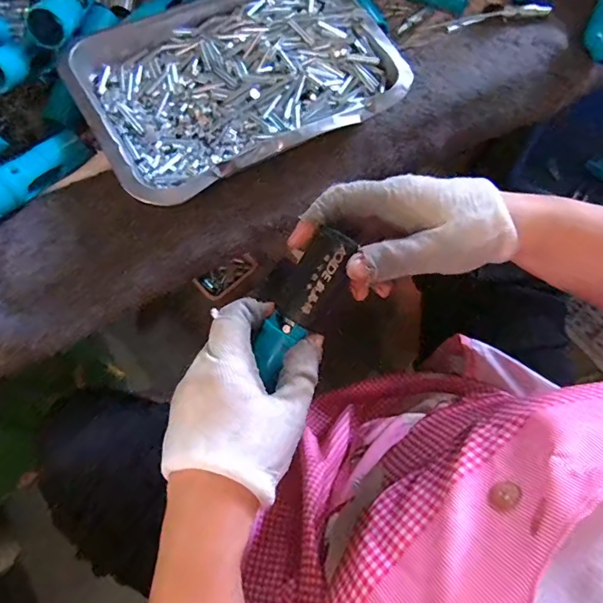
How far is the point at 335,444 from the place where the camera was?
48.8cm

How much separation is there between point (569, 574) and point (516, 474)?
5.2 centimetres

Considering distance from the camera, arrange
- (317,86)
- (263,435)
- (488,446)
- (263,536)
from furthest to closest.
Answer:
(263,536) → (317,86) → (488,446) → (263,435)

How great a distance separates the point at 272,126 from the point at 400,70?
120 millimetres

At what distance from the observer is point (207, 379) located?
24.8 centimetres

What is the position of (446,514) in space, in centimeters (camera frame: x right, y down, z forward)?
(7.5, 11.0, 24.1)

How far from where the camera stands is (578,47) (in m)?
0.448

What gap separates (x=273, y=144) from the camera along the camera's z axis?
0.356m

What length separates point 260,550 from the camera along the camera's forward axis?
0.425m

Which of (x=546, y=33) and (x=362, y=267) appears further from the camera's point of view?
(x=546, y=33)

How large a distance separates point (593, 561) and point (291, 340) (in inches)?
6.85

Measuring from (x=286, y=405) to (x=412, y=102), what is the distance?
1.003ft

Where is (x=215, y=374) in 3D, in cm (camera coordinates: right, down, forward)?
(-4.6, 3.9, 24.6)

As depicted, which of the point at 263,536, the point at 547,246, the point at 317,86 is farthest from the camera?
the point at 263,536

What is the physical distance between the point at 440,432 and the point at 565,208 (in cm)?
19.1

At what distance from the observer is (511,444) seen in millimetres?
260

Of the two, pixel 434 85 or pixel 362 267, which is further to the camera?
pixel 434 85

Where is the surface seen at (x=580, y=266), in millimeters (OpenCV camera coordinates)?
(186, -24, 307)

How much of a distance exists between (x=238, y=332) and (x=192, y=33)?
0.300m

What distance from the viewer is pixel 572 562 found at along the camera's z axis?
7.77 inches

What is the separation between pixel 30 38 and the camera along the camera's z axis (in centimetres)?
35.7

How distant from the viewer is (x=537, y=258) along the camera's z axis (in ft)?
1.013

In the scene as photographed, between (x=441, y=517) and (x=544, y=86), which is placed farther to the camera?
(x=544, y=86)
